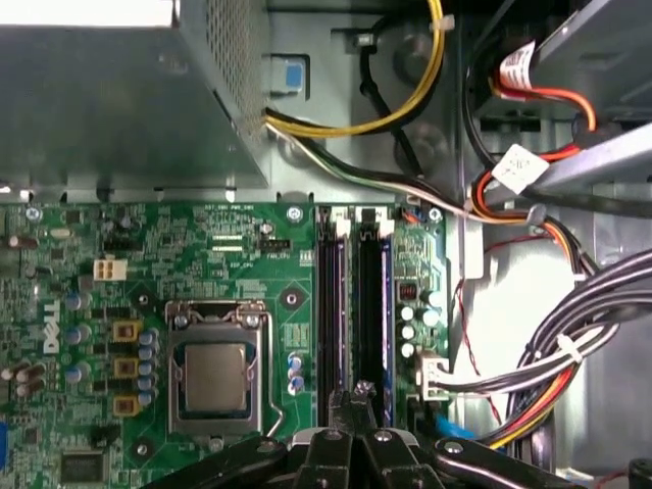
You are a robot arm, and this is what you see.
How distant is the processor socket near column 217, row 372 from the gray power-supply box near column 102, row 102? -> about 13.9 centimetres
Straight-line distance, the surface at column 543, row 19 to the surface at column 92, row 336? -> about 24.5 centimetres
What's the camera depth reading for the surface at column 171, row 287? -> about 20.5 centimetres
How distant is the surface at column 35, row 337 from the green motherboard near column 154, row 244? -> about 7.6 centimetres
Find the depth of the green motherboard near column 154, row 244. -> about 20.6 centimetres
